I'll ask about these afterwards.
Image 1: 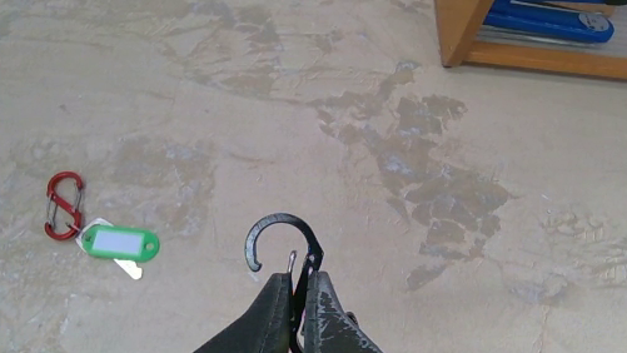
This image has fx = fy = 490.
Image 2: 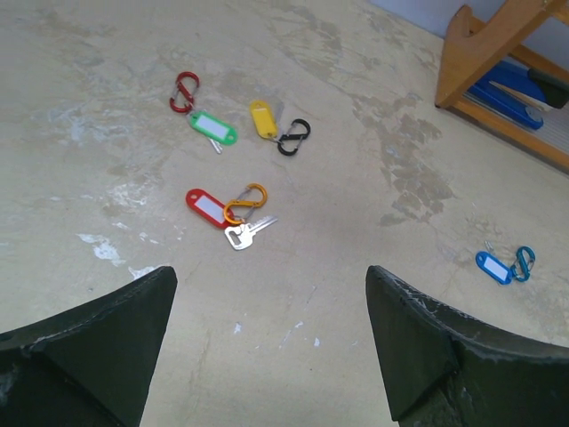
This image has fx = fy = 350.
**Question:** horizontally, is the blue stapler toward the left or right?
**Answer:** Right

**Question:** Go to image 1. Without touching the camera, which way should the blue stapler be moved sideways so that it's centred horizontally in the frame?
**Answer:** Left

